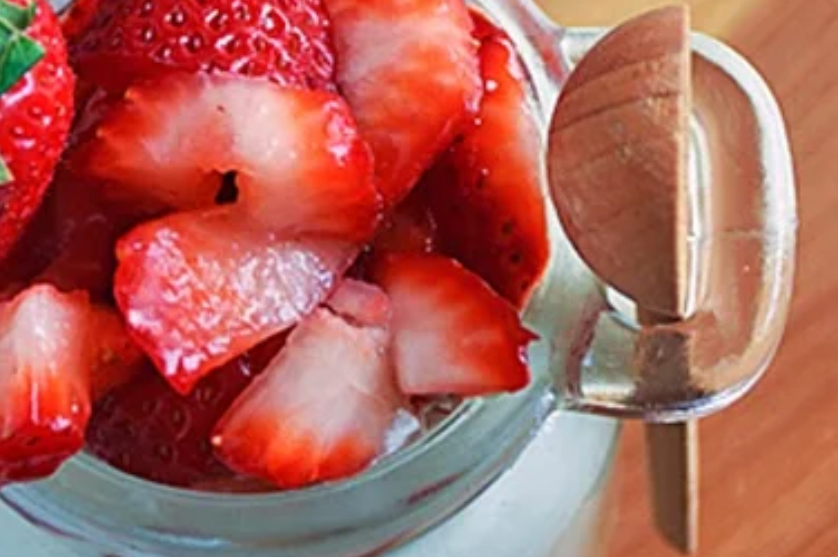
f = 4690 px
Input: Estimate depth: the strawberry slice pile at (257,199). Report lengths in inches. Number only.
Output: 18.8
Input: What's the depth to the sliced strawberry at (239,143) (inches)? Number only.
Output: 18.7
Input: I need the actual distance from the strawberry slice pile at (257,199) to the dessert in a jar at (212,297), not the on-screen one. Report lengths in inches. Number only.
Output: 0.4
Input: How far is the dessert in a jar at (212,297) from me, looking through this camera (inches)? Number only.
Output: 18.7
